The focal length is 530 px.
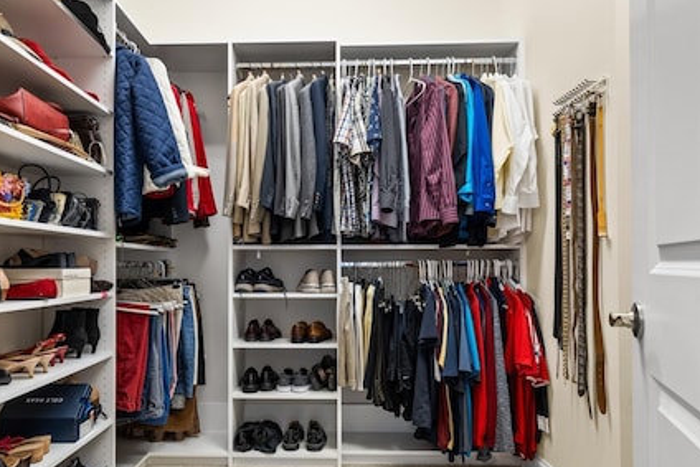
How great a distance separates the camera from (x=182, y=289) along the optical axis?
270cm

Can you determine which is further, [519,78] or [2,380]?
[519,78]

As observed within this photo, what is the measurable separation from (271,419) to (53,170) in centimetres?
175

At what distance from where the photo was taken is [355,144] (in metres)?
2.53

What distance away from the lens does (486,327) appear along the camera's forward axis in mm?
2542

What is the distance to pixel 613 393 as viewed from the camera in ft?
6.14

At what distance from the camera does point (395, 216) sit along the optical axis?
8.33 feet

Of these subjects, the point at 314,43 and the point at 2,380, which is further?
the point at 314,43

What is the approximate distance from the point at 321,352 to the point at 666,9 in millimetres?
2505

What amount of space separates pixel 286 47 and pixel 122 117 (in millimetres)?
1015

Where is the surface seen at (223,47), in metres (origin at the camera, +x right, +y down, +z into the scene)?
(-0.68, -0.99, 2.82)

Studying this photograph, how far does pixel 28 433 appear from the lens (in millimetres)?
1867

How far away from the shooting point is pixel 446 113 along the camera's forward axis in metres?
2.63

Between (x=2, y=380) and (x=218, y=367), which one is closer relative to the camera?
(x=2, y=380)

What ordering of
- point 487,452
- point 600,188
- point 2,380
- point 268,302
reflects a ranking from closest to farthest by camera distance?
point 2,380 → point 600,188 → point 487,452 → point 268,302

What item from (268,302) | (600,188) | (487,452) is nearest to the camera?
(600,188)

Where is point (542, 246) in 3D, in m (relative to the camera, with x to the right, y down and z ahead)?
(0.88, 0.06, 2.52)

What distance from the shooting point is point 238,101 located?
2650 millimetres

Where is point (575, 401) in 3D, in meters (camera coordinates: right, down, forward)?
(0.90, 0.68, 2.18)

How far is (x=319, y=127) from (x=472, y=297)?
44.0 inches

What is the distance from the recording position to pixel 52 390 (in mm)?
1991

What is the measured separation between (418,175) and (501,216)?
0.45 metres

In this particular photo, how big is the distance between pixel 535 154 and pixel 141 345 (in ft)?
6.66
